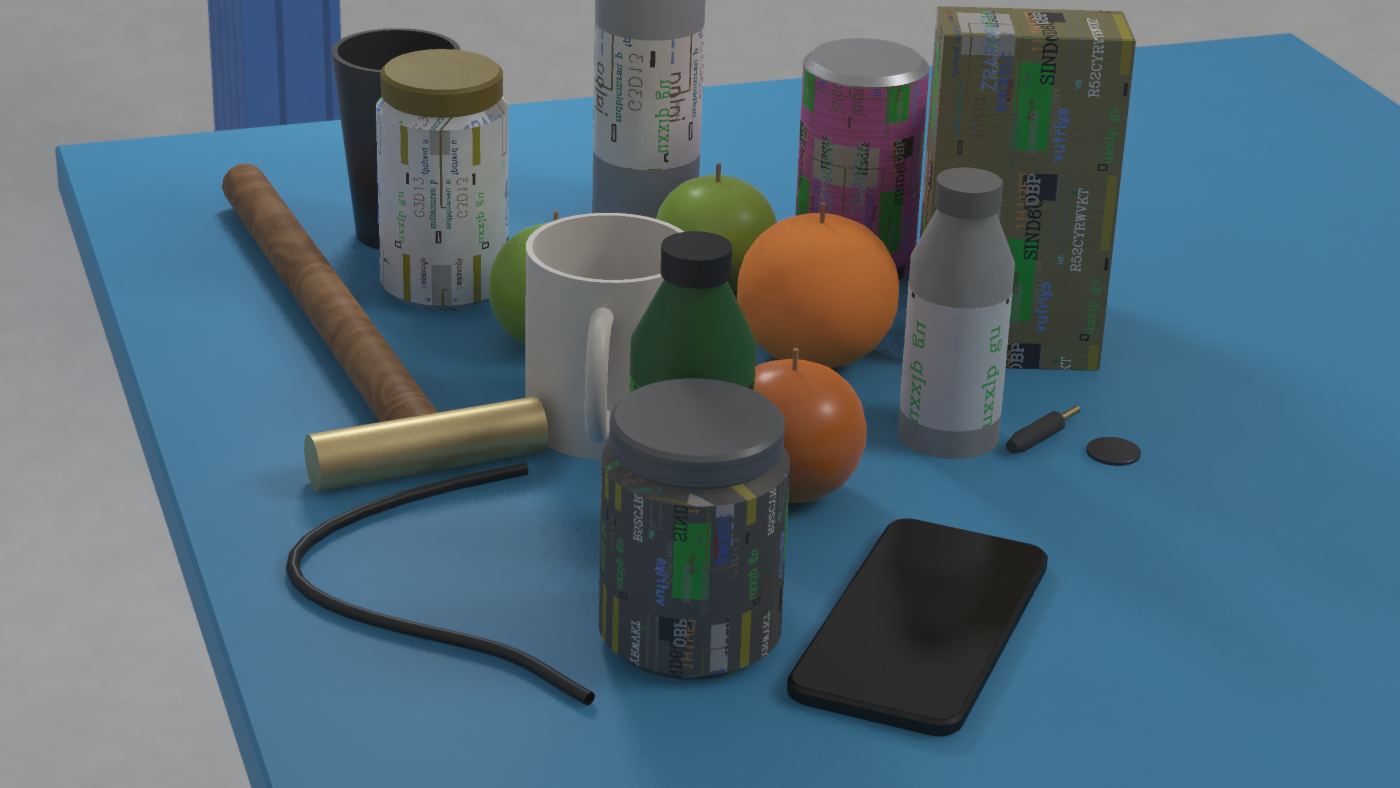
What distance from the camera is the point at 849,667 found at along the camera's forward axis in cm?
111.8

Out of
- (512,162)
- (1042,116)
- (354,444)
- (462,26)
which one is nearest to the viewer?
(354,444)

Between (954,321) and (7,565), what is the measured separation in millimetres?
1747

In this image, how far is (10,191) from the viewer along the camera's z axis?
11.924ft

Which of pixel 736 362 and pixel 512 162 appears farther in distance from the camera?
pixel 512 162

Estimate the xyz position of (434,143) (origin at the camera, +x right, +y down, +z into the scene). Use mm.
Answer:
(-134, -126, 1373)

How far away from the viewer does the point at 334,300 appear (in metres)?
1.371

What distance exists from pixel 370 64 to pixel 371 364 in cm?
24.2

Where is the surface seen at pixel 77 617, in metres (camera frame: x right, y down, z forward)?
(-0.617, 0.222, 2.705)

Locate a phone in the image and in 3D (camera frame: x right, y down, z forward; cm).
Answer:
(919, 627), at (9.2, 9.8, 114.7)

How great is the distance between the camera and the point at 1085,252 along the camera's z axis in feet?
4.441

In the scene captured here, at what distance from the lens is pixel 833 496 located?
1.261 m

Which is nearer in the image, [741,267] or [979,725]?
[979,725]

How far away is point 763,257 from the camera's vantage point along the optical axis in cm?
134.6

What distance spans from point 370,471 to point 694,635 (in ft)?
0.702

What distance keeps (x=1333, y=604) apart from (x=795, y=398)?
25.2cm

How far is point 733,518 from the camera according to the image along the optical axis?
108.2cm

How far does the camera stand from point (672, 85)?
4.846 feet
